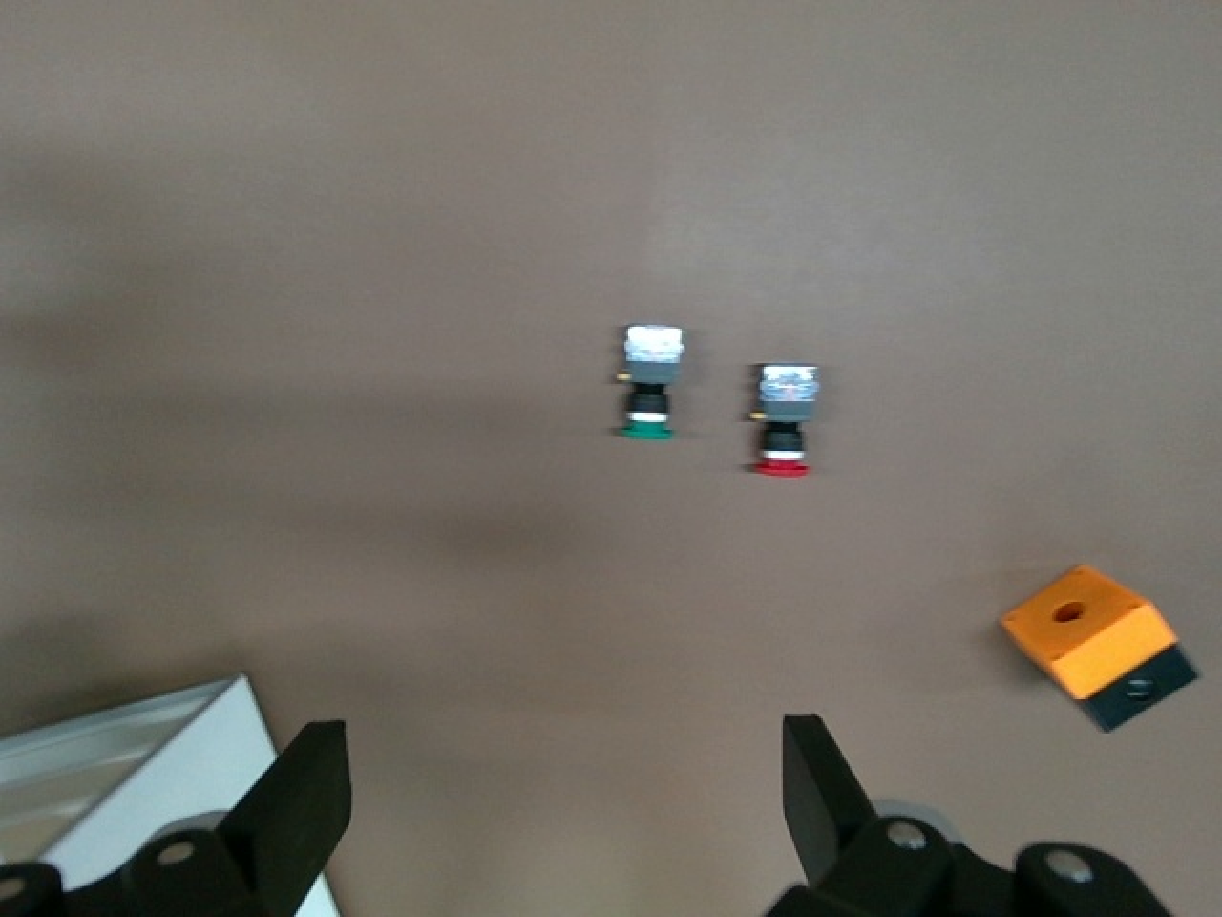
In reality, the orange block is 7.6cm wide.
